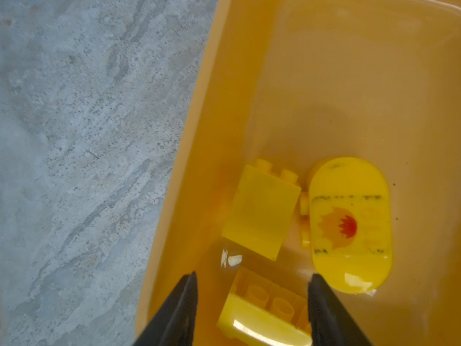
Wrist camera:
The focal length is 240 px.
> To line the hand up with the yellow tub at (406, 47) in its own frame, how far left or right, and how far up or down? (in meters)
Move the gripper 0.098 m right and 0.072 m up.
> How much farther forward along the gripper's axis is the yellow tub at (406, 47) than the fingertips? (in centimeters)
That'd be 9.9 cm.
